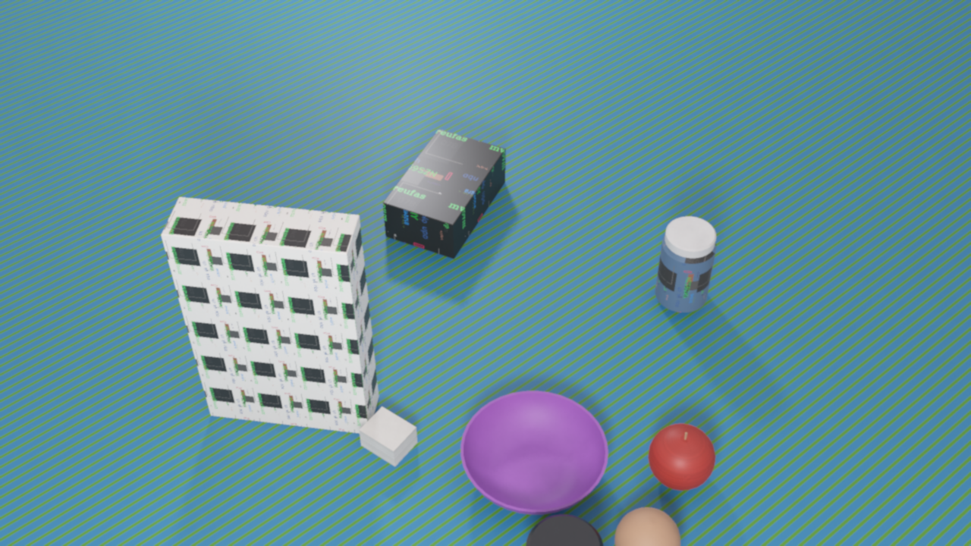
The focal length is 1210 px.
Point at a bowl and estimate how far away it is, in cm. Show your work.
Pixel: (534, 452)
Edge pixels: (461, 458), (607, 446)
Apparent span = √((607 − 461)² + (458 − 446)²) = 146 px
Real span ≈ 15.9 cm
Distance = focal length × real span / apparent span = 1210 × 15.9 / 146 = 131.8 cm
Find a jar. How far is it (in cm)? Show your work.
Pixel: (686, 264)
Edge pixels: (676, 310), (694, 217)
Apparent span = √((694 − 676)² + (310 − 217)²) = 95 px
Real span ≈ 12.0 cm
Distance = focal length × real span / apparent span = 1210 × 12.0 / 95 = 152.8 cm
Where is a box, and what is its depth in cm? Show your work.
Pixel: (444, 193)
Edge pixels: (409, 168), (481, 216)
Apparent span = √((481 − 409)² + (216 − 168)²) = 87 px
Real span ≈ 11.3 cm
Distance = focal length × real span / apparent span = 1210 × 11.3 / 87 = 157.2 cm
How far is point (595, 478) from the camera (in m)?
1.292
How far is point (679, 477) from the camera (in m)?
1.273
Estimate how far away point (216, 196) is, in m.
1.643
